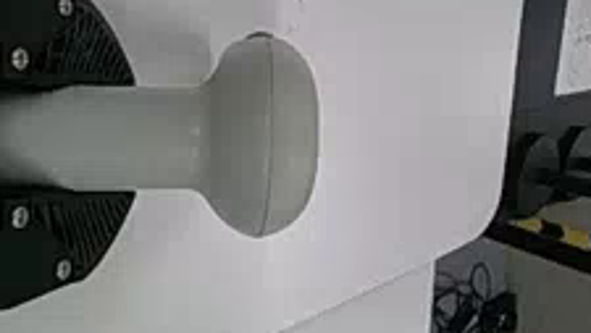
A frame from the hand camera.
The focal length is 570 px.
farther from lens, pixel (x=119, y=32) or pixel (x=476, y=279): Pixel (x=476, y=279)
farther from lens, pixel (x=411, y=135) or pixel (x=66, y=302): Pixel (x=411, y=135)
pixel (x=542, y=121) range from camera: 2.09 metres
